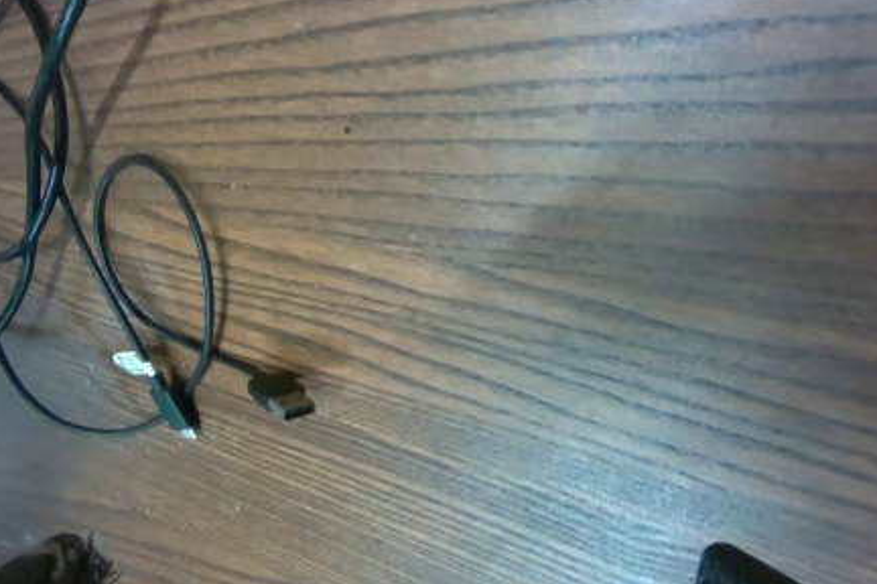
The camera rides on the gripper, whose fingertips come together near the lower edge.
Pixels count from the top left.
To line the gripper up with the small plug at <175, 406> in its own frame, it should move 9.9 cm left and 7.2 cm down.
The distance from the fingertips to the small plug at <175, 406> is 20.7 cm.
